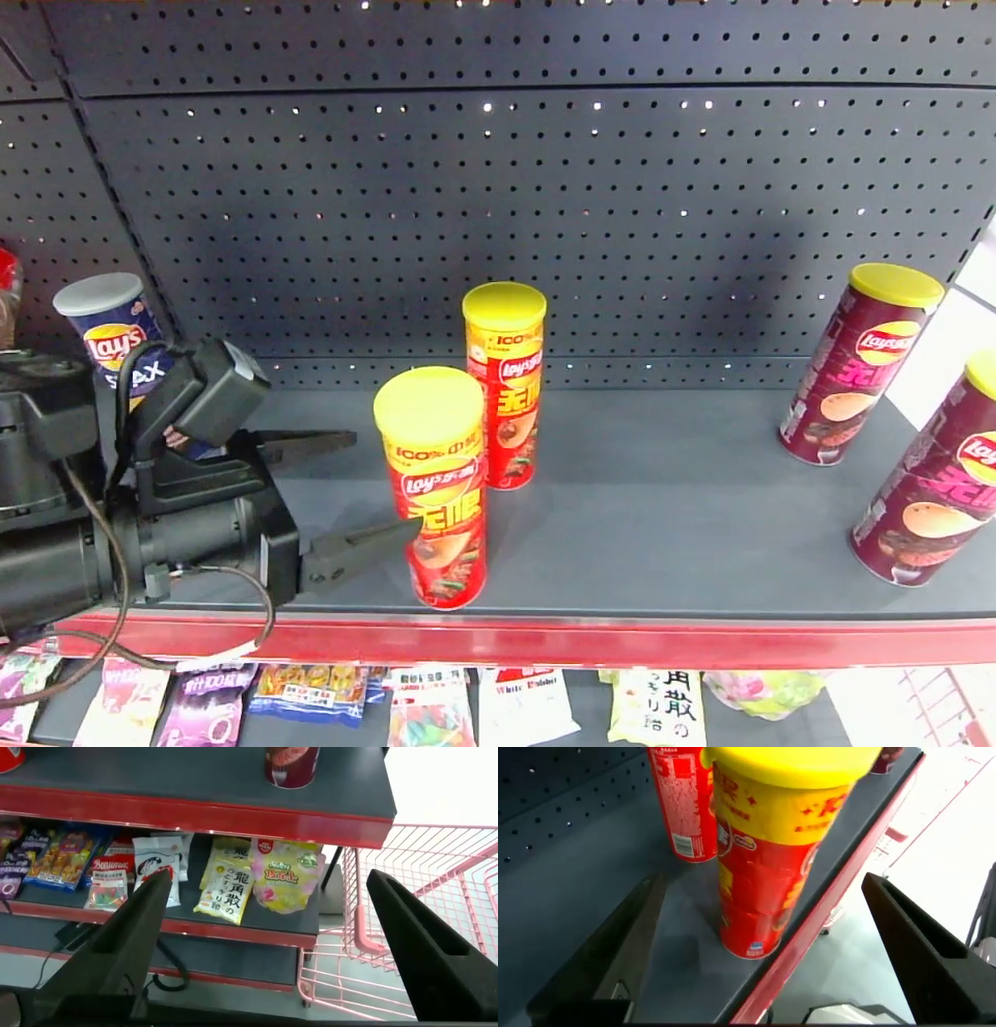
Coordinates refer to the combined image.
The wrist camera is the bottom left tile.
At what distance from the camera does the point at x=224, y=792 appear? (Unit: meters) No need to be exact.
0.31m

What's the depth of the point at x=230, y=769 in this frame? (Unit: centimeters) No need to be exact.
34cm

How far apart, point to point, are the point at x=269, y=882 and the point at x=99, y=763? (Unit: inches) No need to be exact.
16in

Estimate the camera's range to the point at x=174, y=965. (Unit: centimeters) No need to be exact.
104cm

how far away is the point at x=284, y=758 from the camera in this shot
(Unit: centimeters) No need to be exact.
28cm

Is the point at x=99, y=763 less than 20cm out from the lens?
no

